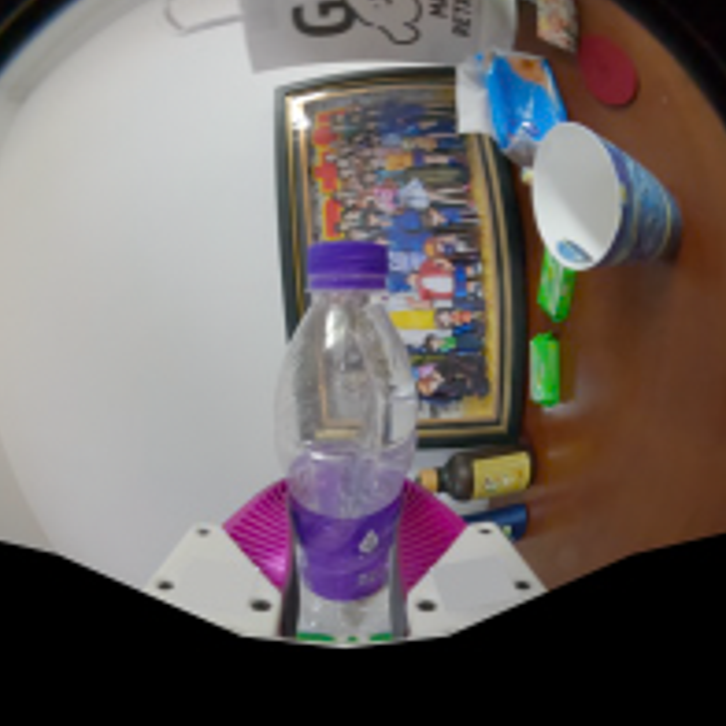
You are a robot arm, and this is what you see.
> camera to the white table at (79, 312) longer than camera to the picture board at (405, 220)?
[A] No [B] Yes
B
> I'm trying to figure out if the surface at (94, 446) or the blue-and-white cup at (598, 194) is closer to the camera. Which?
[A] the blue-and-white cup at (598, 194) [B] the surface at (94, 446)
A
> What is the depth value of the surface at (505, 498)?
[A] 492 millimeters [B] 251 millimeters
A
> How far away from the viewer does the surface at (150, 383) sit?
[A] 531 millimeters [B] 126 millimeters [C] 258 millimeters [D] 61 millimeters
A
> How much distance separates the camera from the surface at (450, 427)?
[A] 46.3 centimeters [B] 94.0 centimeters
A
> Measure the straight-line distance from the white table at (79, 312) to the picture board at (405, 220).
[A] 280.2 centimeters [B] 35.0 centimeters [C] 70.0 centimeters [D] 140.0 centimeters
C
